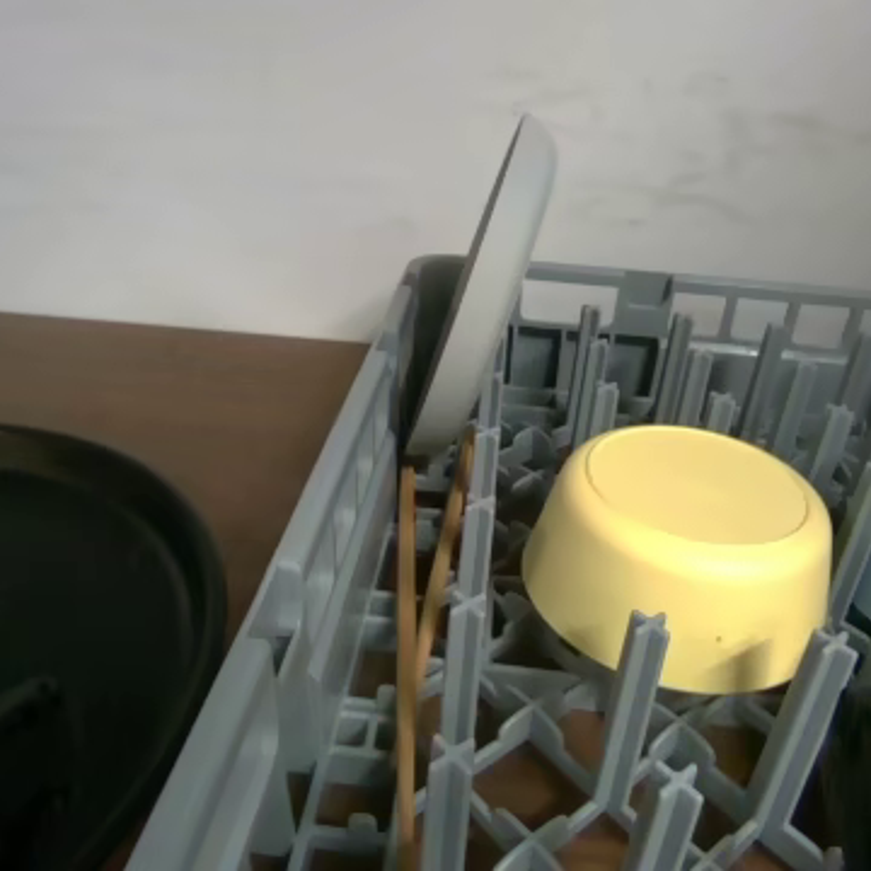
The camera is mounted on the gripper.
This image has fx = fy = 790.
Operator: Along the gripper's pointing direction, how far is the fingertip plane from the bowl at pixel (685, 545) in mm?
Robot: ~148mm
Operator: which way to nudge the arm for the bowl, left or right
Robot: Right
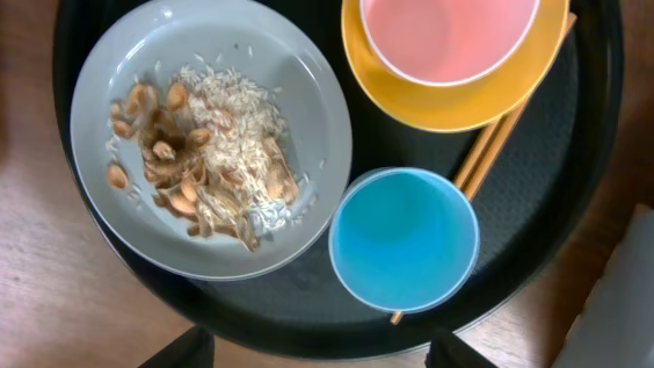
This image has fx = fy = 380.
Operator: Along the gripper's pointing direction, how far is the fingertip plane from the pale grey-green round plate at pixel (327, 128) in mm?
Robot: ~185mm
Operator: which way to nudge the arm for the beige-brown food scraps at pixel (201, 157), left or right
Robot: Left
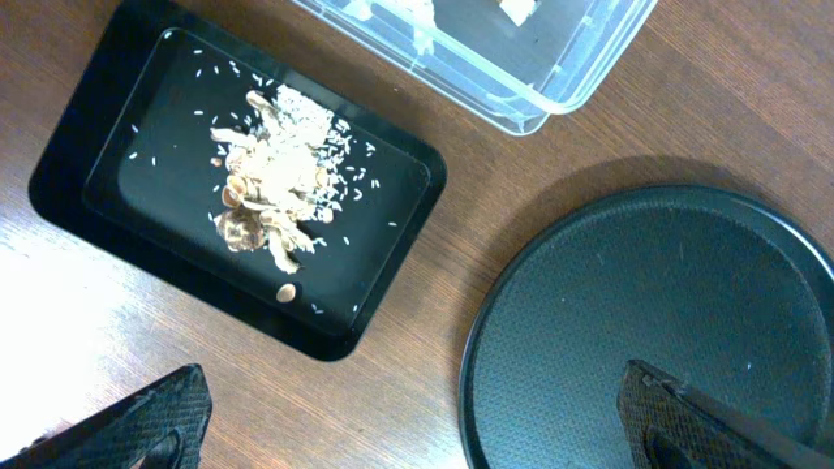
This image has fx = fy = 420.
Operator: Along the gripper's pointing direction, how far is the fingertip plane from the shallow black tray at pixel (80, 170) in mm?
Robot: ~260mm
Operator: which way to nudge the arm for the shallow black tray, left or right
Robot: Left
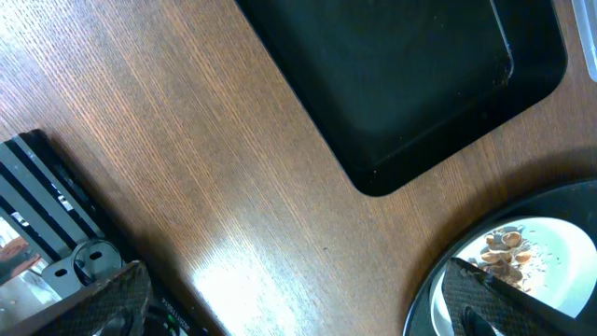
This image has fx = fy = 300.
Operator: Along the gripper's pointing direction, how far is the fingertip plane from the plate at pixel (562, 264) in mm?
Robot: ~185mm
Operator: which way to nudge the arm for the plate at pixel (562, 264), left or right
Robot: Right
